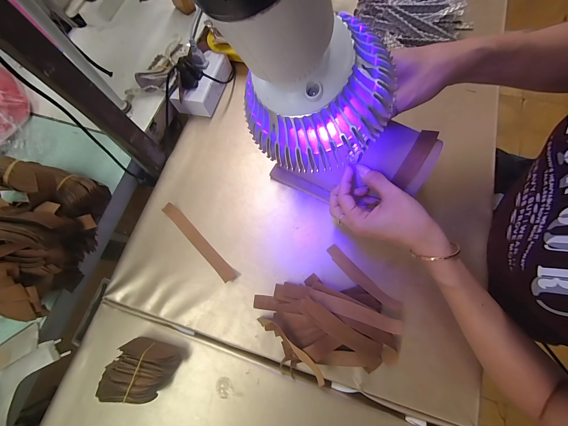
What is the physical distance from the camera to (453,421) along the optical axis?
291 millimetres

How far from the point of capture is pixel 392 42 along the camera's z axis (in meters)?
0.440

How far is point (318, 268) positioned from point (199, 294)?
179 mm

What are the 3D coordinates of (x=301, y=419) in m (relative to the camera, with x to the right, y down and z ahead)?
(0.022, 0.266, 0.312)

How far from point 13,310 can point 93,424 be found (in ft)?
0.590

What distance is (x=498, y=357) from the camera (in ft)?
0.833

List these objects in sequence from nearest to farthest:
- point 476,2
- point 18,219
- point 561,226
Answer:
1. point 561,226
2. point 18,219
3. point 476,2

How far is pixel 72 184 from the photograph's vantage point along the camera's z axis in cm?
34.1

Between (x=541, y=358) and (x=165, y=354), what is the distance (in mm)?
420

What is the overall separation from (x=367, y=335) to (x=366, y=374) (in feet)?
0.190

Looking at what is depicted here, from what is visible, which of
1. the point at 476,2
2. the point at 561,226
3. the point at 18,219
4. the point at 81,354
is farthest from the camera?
the point at 476,2

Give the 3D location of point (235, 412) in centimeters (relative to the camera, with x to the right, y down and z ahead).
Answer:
(-6.2, 25.8, 31.2)

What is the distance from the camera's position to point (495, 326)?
9.99 inches

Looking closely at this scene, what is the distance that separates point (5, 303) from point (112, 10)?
22.38 inches

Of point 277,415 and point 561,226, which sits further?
point 277,415

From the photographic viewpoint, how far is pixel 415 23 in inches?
16.91

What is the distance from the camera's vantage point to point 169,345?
1.091 feet

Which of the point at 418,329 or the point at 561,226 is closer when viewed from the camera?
the point at 561,226

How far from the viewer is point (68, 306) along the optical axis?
0.340 meters

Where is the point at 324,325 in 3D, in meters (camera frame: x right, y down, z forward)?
(0.051, 0.140, 0.303)

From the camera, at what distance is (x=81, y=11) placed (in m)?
0.484

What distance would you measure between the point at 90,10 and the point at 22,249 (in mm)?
489

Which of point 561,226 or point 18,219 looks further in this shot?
point 18,219
